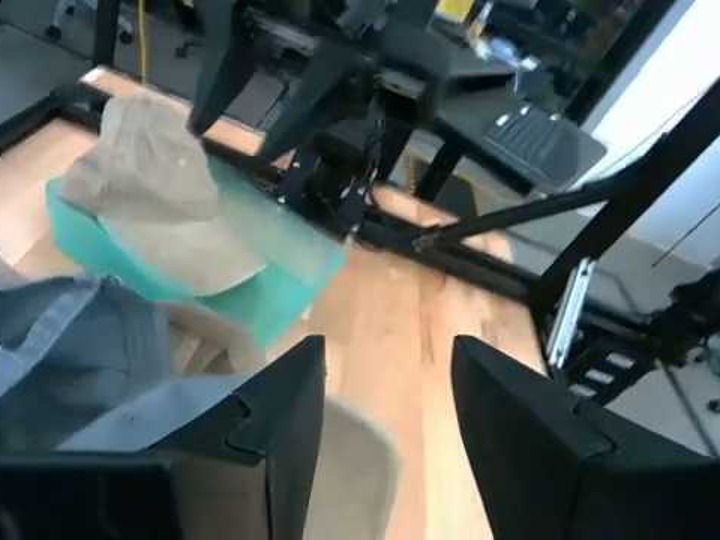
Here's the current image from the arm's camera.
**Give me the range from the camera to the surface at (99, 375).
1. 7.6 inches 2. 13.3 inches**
2

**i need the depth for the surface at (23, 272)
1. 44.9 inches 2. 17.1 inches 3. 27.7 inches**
2

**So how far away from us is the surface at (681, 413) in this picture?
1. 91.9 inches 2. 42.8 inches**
1

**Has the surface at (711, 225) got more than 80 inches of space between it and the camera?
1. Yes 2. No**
1

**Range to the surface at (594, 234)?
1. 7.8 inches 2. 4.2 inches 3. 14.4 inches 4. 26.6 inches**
4

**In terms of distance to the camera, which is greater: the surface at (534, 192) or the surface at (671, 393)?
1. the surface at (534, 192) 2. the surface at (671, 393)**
2

